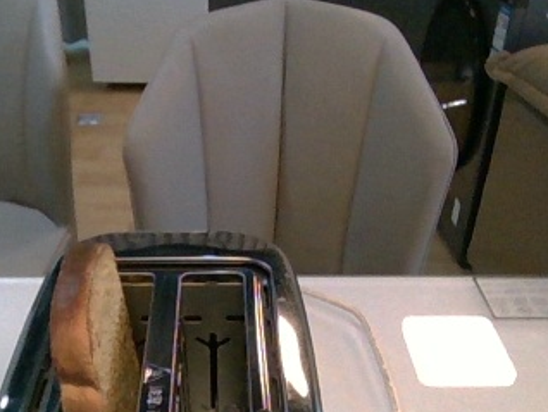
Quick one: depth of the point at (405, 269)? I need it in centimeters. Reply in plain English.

Relative to the camera, the point at (405, 269) sits at a depth of 111.8 centimeters.

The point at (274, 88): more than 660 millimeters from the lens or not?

Yes

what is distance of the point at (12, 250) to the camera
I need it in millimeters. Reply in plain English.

The point at (12, 250) has a depth from the camera of 1287 millimeters.

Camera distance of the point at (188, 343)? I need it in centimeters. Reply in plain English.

Along the camera's viewing axis, the point at (188, 343) is 42.4 centimeters out.

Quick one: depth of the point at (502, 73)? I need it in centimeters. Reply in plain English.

The point at (502, 73) is at a depth of 177.4 centimeters.

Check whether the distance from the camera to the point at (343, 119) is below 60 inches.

Yes

